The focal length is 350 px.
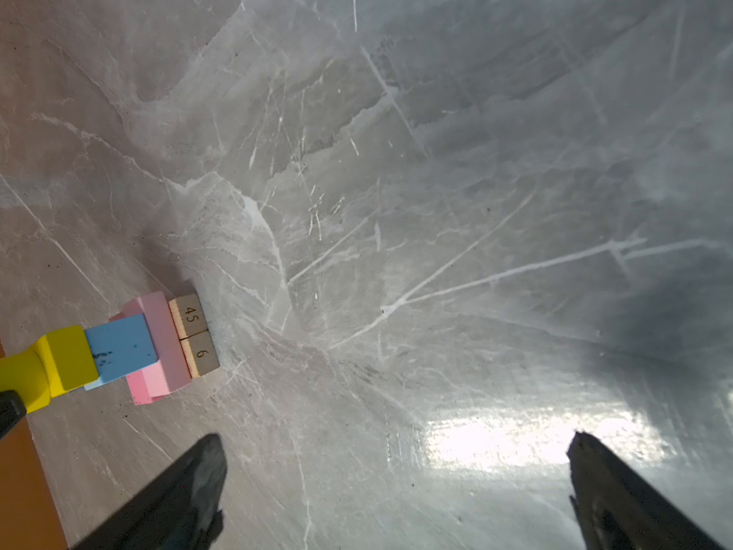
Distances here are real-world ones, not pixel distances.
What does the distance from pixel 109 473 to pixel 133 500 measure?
46.9 centimetres

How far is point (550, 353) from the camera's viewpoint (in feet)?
0.386

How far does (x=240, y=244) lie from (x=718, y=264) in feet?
0.683

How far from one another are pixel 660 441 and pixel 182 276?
0.880 ft

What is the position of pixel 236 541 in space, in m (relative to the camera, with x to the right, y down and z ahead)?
(-0.096, 0.188, 0.286)

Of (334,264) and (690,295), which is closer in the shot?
(690,295)

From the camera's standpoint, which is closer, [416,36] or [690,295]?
[690,295]

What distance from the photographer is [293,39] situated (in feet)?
0.512

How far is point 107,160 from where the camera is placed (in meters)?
0.288

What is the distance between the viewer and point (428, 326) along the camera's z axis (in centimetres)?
14.5

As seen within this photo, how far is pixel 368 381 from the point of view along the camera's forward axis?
0.563 ft

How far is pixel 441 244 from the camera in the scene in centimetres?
13.4

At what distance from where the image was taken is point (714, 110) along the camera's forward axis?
80mm

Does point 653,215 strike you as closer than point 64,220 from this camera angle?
Yes

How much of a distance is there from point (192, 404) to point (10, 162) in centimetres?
38.6

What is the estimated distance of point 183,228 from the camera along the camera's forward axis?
242 millimetres

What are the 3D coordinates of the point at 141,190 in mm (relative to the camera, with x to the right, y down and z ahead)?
(-161, -58, 265)

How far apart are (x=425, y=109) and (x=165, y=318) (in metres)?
0.205

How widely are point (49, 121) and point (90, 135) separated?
0.298ft

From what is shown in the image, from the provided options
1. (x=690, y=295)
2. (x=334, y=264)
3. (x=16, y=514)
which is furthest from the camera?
(x=16, y=514)

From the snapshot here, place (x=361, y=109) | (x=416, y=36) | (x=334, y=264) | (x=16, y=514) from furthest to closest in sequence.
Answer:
(x=16, y=514), (x=334, y=264), (x=361, y=109), (x=416, y=36)

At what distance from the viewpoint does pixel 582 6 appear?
91 millimetres

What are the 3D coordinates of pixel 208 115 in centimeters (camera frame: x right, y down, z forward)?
(-8.9, -8.5, 20.3)
